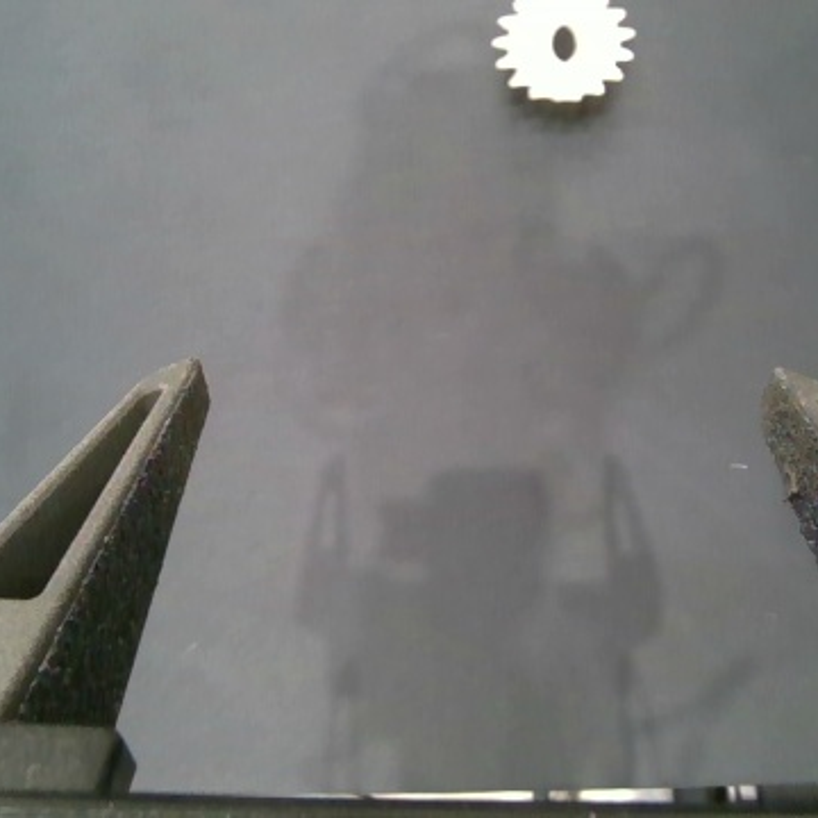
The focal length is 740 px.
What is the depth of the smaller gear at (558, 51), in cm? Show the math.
Actual size ≈ 4.4 cm
Opposite edges: (503, 51), (630, 51)
Size in pixels = 630 - 503 = 127 px
Depth = focal length * actual size / size in pixels = 740 * 4.4 / 127 = 25.6 cm
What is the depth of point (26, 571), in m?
0.08
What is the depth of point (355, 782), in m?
0.27
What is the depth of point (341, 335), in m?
0.28
